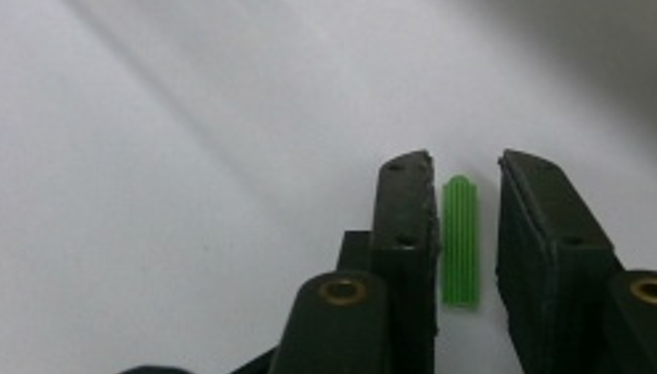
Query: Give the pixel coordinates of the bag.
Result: I can't tell, because I don't see any bag.
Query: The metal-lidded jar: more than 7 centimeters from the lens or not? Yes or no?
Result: I don't see any metal-lidded jar in this image.
